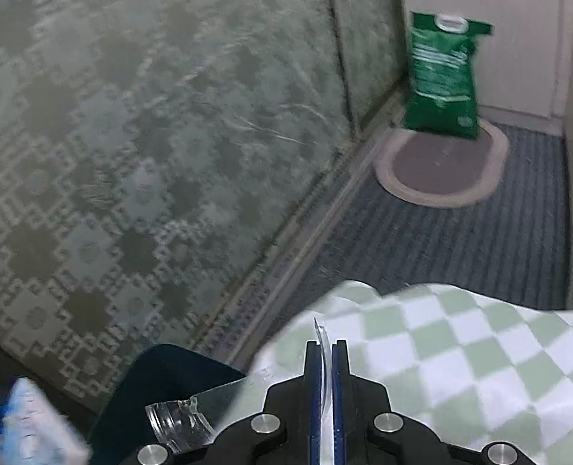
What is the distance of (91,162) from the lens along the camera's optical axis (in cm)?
40.0

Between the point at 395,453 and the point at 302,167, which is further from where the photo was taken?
the point at 302,167

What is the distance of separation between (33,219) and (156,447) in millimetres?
388

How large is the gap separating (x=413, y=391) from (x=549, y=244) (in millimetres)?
795

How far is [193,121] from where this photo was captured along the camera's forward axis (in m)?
0.525

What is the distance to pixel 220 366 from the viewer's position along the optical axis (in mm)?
418

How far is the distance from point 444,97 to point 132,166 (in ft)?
3.286

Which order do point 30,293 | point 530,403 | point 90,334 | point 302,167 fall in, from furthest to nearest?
point 302,167 → point 90,334 → point 30,293 → point 530,403

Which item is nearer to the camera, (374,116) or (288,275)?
(288,275)

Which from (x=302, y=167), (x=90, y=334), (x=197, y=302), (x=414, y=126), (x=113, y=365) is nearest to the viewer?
(x=90, y=334)

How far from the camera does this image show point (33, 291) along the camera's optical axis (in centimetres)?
35.9

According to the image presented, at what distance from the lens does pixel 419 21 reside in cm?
102.1

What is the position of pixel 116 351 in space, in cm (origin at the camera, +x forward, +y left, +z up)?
(48.1, 25.4, -17.0)

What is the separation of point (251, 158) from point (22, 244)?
0.422m

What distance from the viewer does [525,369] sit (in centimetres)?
17.2

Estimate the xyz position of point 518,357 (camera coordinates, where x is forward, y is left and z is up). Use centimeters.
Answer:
(18.3, -14.1, -7.6)

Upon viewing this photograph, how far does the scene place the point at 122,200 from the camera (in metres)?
0.452

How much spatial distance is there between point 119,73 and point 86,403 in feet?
1.484

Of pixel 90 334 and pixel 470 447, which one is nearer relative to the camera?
pixel 470 447

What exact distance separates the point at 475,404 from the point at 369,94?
1.081 meters

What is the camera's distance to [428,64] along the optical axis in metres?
1.051

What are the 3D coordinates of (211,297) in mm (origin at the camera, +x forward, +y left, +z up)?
(647, 137, -116)

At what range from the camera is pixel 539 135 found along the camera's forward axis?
3.423ft
